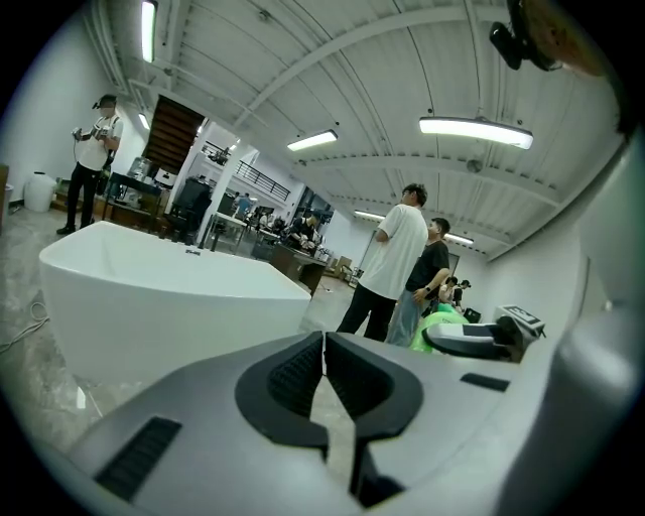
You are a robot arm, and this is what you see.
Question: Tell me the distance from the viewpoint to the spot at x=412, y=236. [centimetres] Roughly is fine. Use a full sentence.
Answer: From the lens, the spot at x=412, y=236 is about 108cm away.

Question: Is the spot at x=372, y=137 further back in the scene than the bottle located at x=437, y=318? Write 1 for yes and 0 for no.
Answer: 1

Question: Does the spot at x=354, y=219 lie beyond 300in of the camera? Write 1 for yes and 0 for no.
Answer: 0

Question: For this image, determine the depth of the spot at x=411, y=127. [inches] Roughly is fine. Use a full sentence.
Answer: The spot at x=411, y=127 lies at roughly 59in from the camera.

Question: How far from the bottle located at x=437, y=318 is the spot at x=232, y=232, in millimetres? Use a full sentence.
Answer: Measured point to point, the spot at x=232, y=232 and the bottle located at x=437, y=318 are 4271mm apart.

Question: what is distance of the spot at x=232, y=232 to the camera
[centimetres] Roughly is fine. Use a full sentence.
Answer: The depth of the spot at x=232, y=232 is 358cm.

